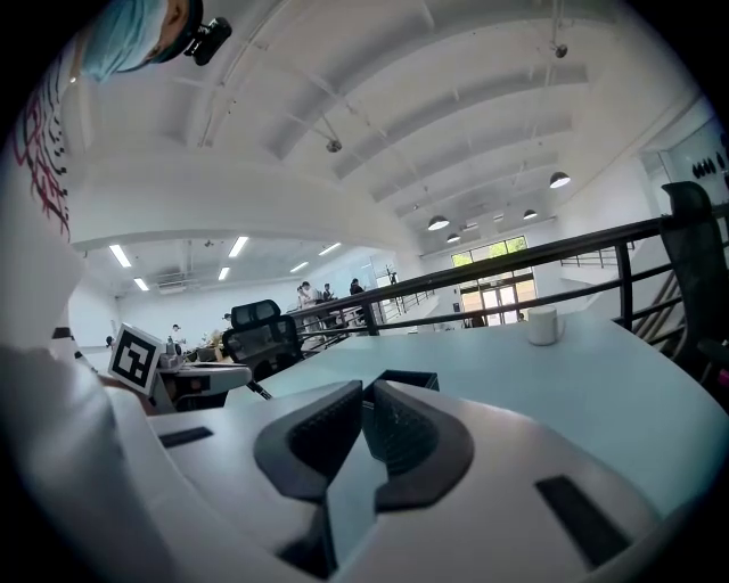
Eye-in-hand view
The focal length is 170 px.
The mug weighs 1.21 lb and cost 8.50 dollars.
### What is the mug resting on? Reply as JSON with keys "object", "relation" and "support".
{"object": "mug", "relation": "on", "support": "table"}

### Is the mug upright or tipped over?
Upright

### camera to the point at x=404, y=377 distance pls
~0.25 metres

### Now determine: point x=440, y=153 or point x=433, y=212, which is farther from the camera?
point x=433, y=212

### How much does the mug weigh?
1.21 lb

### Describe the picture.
A fisheye view past a gripper's black fingers shows a pale table with a mug on it, beside a black railing in a large white hall with office chairs and people in the background.

### How far away does point x=346, y=165 sit from the point where this was shot?
~3.35 metres

